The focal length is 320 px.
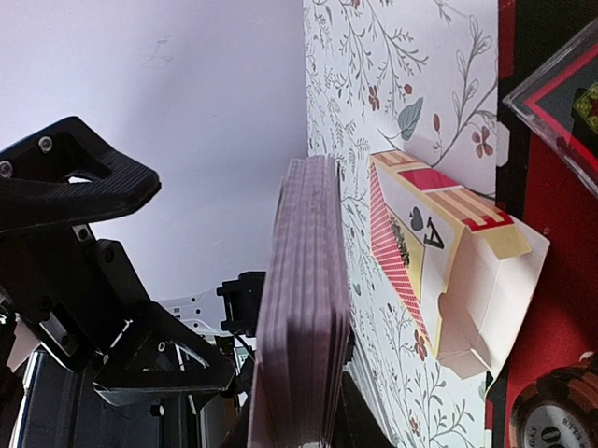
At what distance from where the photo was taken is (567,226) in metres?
0.067

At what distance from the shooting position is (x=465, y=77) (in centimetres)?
10.3

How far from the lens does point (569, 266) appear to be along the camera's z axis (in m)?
0.067

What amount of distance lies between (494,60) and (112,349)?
22.4 cm

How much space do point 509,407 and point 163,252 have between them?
2.134ft

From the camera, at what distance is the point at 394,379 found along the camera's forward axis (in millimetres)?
230

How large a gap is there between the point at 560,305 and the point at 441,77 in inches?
3.97

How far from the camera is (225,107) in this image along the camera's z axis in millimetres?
467

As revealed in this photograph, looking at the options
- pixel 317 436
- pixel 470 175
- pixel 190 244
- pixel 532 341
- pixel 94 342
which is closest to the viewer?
pixel 317 436

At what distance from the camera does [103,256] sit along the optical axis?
144 millimetres

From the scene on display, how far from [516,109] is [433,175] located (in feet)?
0.201

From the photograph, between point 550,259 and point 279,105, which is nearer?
point 550,259

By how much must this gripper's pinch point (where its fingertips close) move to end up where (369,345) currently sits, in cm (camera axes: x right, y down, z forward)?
(6.7, 7.0, 20.2)

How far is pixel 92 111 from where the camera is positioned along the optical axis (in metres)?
0.420

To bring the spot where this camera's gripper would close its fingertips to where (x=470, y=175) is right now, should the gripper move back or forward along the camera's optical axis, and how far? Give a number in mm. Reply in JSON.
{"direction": "forward", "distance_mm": 22}

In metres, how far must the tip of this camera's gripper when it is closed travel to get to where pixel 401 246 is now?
0.074

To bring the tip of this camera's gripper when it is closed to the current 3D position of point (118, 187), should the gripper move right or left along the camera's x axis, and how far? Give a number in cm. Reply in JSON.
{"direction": "left", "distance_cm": 5.2}

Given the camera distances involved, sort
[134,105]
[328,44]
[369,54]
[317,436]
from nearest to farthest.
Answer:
[317,436] < [369,54] < [328,44] < [134,105]

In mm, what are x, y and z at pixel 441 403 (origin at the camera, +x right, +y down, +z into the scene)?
(82, 106, 153)

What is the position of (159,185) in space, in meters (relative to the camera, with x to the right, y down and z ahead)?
(-0.040, -0.011, 0.085)

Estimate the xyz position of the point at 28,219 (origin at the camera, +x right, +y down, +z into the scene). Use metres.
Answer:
(-0.084, -0.001, 0.074)

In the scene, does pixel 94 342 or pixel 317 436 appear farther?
pixel 94 342

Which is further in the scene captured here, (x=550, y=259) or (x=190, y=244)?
(x=190, y=244)

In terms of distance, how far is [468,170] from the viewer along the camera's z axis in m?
0.116

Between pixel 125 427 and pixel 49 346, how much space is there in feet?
15.652

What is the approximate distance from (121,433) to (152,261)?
14.357 feet

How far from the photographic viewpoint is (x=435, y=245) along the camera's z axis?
0.343ft
